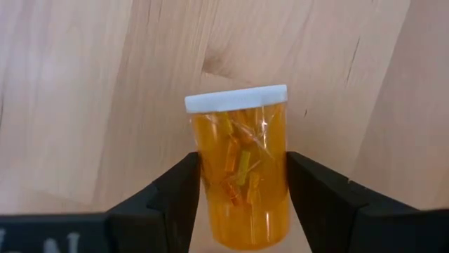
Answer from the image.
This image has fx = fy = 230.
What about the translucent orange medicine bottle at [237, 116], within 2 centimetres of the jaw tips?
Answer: no
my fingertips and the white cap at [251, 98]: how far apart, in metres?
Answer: around 0.036 metres
